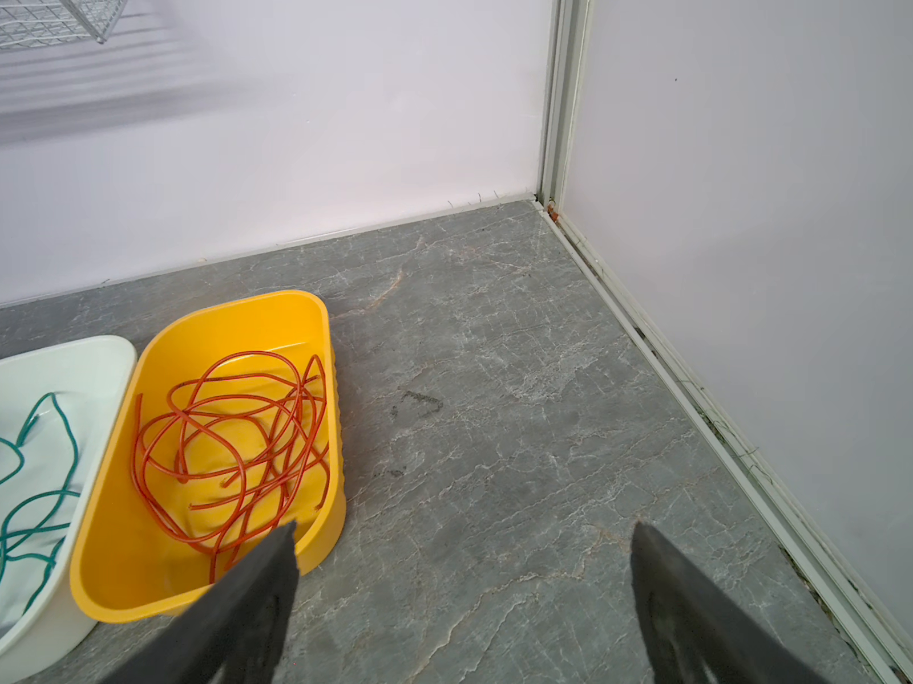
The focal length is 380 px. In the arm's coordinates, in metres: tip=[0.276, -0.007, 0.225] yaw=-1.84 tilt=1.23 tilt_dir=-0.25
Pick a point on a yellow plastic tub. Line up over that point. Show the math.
Yellow plastic tub: at (138, 573)
Spot straight below the gripper: (482, 655)
Offset right in the picture ≈ -0.231 m
Offset up in the picture ≈ 0.042 m
Picture right, in the arm's axes = (cos(yaw), sin(yaw)) = (cos(-1.84), sin(-1.84)) = (-0.266, -0.964)
Picture up, in the arm's axes = (-sin(yaw), cos(yaw)) = (0.964, -0.266)
Move = offset right * picture right + offset up * picture up = -0.231 * (-0.266, -0.964) + 0.042 * (0.964, -0.266) = (0.102, 0.212) m
Goal = tip + move = (0.276, -0.007) + (0.102, 0.212) = (0.378, 0.205) m
Distance to move = sqrt(0.102^2 + 0.212^2) = 0.235 m
Already lined up (within 0.02 m)? 0.235 >= 0.02, so no
